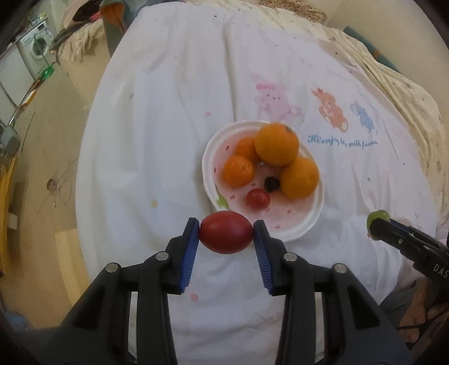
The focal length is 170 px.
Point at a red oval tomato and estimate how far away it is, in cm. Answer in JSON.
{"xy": [226, 236], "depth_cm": 10.8}
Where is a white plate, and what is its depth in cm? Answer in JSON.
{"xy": [305, 224], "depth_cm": 22.5}
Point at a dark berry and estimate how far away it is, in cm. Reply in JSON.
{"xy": [271, 184], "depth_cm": 24.8}
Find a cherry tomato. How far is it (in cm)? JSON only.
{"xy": [258, 198], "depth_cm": 22.6}
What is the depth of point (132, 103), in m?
0.23
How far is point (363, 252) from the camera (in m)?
0.23
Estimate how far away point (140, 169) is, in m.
0.20
